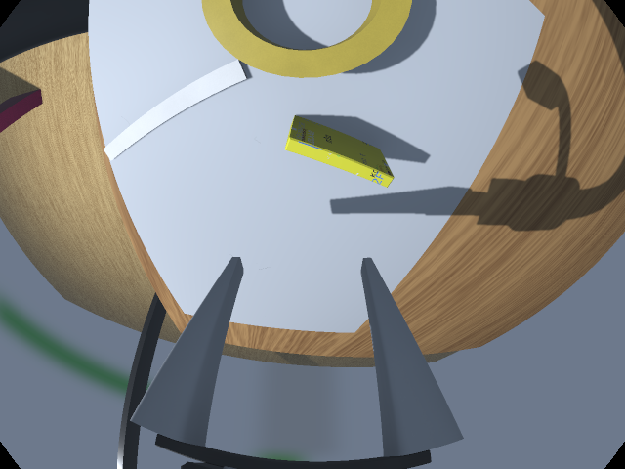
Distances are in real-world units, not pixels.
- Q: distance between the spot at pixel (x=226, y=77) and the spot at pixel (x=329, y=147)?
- 3 inches
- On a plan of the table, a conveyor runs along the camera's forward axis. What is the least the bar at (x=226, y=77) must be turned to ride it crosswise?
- 17 deg
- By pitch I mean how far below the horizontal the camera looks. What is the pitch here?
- 44 deg
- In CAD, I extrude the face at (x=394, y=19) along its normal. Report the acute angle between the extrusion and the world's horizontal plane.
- 90 deg
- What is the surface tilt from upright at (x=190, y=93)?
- 90 deg
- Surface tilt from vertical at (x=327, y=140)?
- 0 deg
